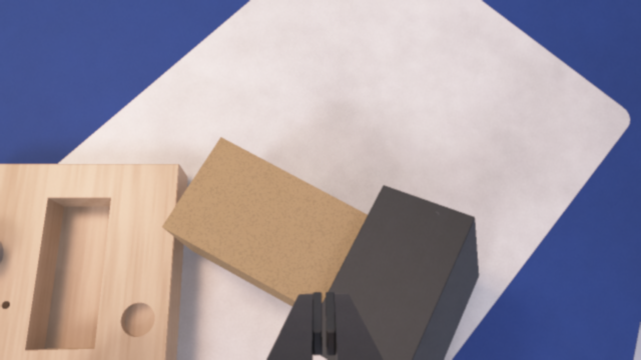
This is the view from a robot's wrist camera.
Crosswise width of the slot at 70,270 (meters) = 0.04
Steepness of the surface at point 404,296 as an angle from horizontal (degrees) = 24
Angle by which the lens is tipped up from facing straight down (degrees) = 17
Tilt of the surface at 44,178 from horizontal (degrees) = 0
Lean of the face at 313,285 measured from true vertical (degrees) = 90
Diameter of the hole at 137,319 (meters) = 0.02
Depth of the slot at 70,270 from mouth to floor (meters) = 0.02
